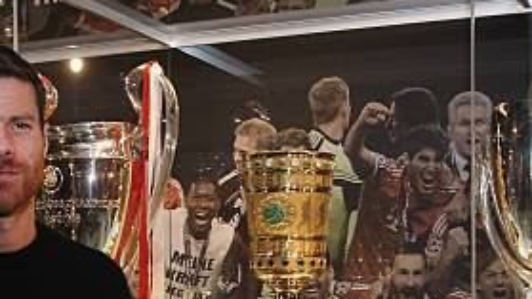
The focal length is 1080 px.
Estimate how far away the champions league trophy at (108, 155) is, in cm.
199.9
